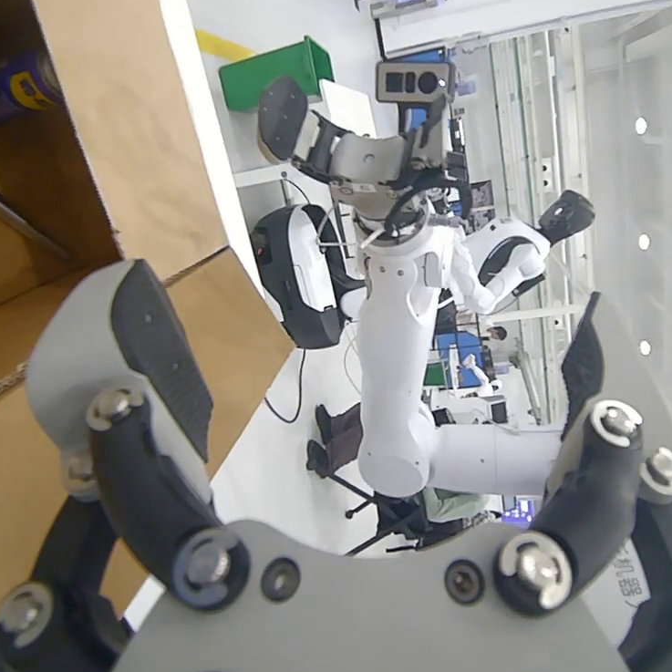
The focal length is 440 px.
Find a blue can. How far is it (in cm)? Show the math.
Pixel: (25, 81)
Edges: (6, 61), (20, 114)
Size in the image = √((20 - 6)² + (114 - 61)²) = 55 px
Actual size ≈ 3.8 cm
Depth = focal length × actual size / size in the image = 440 × 3.8 / 55 = 30.4 cm
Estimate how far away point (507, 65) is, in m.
6.152
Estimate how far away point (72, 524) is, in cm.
7.6
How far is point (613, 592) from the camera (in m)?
0.303
